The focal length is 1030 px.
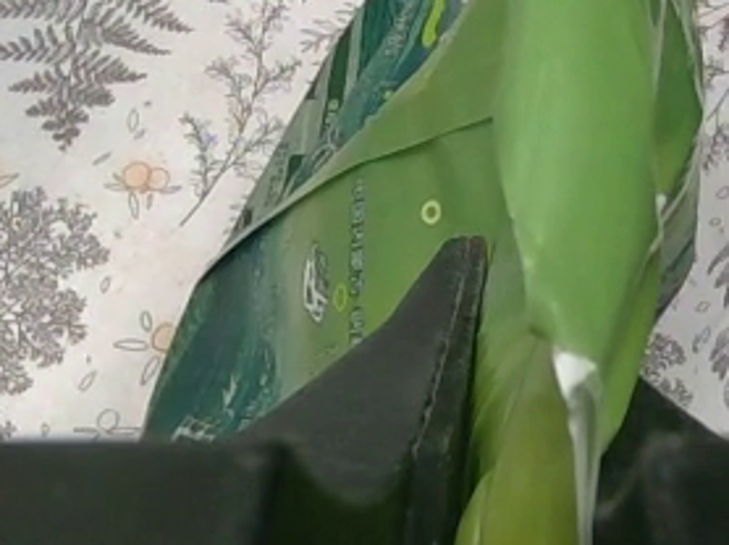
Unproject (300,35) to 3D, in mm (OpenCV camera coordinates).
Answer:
(-25, -93, 401)

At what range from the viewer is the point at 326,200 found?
18.9cm

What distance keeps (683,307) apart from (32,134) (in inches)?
9.63

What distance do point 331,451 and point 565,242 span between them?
23 mm

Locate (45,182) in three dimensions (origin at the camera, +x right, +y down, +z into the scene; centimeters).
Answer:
(-11.2, -3.3, 38.0)

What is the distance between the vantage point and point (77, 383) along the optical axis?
1.182 ft

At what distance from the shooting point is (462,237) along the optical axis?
14.3 cm

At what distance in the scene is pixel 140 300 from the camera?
1.210 feet

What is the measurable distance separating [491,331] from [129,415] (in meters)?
0.27

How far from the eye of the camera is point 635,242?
0.245 feet

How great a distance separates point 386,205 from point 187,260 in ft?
0.70

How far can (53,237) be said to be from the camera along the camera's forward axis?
374mm

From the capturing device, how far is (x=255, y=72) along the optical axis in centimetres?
39.6

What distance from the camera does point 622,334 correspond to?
0.07 m

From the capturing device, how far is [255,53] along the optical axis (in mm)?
398

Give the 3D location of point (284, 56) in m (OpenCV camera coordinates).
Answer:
(-0.031, -0.084, 0.398)

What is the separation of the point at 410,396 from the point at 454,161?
2.84 inches
